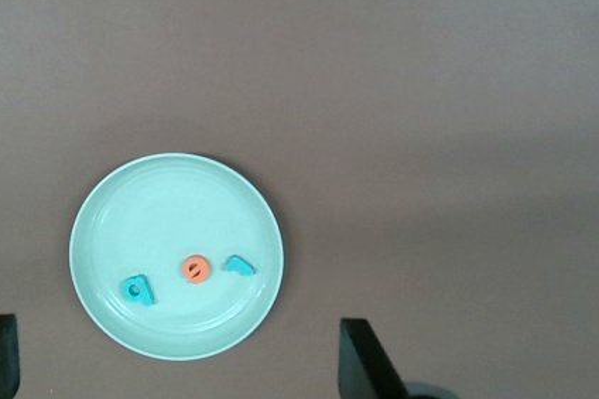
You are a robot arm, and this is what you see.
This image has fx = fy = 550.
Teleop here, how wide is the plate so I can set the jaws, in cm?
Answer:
about 19.7 cm
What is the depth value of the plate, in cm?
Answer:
about 51.7 cm
